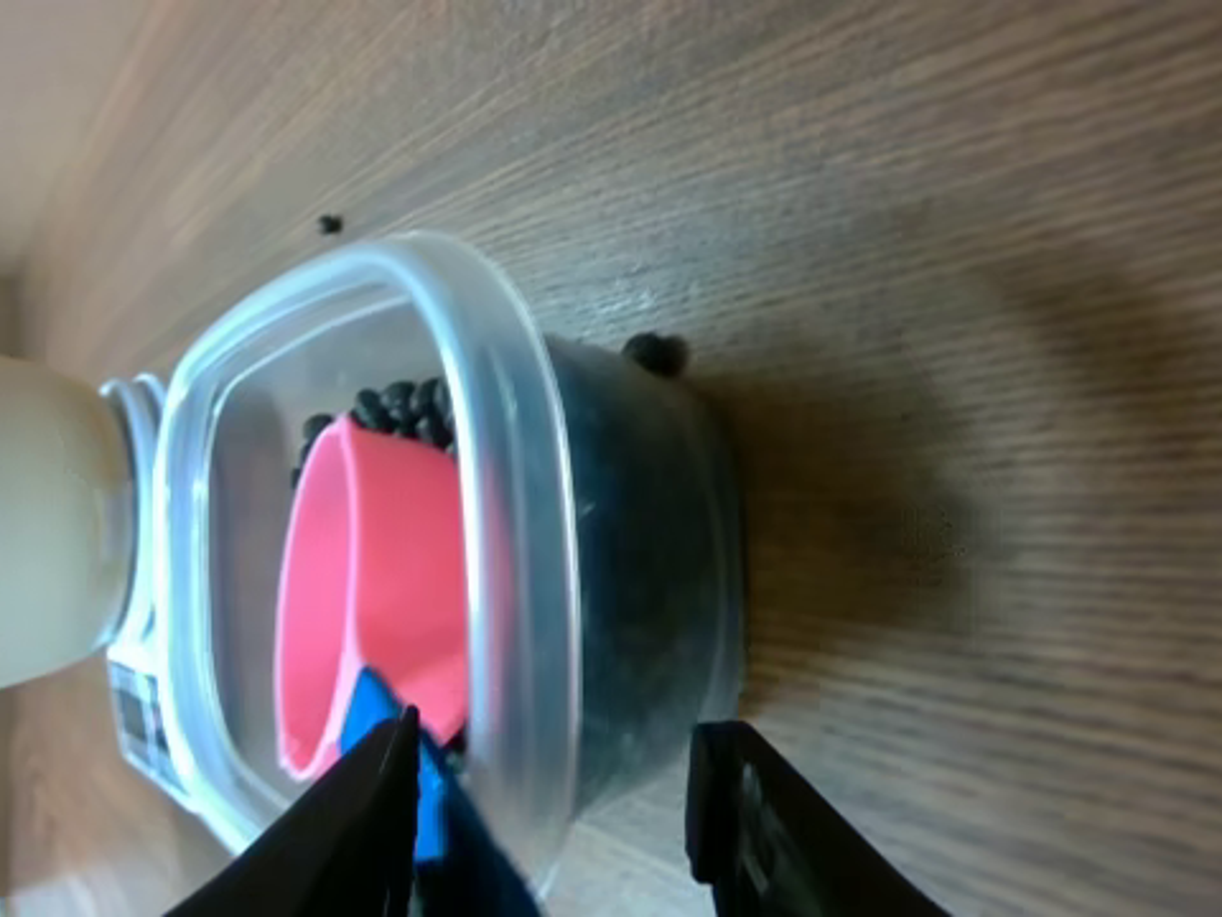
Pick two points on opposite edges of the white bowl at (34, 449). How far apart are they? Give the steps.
True size ≈ 14.2 cm
Opposite edges: (38, 365), (38, 676)
Size in the image = 676 - 365 = 311 px
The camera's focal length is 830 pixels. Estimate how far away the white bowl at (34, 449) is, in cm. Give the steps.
Depth = focal length · true size / size in the image = 830 · 14.2 / 311 = 37.9 cm
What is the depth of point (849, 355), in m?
0.149
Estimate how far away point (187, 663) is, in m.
0.218
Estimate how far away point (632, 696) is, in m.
0.131
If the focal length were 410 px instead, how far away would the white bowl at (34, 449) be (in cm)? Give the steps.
Depth = focal length · true size / size in the image = 410 · 14.2 / 311 = 18.7 cm
